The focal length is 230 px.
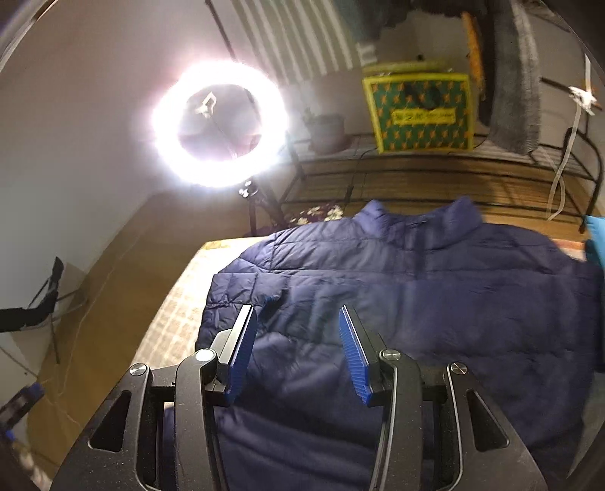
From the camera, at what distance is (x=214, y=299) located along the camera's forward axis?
348 mm

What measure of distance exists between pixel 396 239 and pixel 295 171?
978 mm

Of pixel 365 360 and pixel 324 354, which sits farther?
pixel 324 354

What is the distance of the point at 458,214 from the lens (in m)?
0.300

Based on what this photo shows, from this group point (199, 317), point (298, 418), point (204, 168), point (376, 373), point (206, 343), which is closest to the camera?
point (376, 373)

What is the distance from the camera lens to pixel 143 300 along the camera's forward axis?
99.3cm

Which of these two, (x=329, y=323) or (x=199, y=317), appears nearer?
(x=329, y=323)

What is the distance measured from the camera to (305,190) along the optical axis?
108.8 cm

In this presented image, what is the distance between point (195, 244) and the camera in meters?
1.165

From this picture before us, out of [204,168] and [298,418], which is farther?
[204,168]

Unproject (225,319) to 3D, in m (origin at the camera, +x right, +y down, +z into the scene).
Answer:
(-0.103, 0.100, 0.307)

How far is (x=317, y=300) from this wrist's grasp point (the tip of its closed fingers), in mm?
158

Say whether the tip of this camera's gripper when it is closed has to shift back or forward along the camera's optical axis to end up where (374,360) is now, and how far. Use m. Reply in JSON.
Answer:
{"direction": "back", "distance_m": 0.055}

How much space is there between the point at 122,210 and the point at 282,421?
249.6cm

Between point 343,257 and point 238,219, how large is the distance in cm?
93.6

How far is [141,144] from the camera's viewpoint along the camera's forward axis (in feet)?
5.864

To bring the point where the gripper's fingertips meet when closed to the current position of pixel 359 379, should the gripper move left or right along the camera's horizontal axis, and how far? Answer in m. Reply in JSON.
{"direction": "right", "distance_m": 0.022}

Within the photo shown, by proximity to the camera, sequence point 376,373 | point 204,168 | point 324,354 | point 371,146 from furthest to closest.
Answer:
1. point 371,146
2. point 204,168
3. point 324,354
4. point 376,373

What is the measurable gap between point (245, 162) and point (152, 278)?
0.994 m

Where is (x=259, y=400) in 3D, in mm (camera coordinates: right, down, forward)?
(-42, 164, 208)

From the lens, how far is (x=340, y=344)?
231 mm

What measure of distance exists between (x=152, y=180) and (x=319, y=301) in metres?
2.528

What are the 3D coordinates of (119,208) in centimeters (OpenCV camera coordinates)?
(-181.6, -41.4, 180.2)

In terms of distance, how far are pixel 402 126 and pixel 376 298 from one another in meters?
0.617

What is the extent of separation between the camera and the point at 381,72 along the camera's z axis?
565 mm

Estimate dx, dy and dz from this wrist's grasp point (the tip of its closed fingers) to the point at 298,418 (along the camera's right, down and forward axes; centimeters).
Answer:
(-0.1, 13.2, 5.6)

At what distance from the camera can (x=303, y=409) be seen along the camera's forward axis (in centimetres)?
18.8
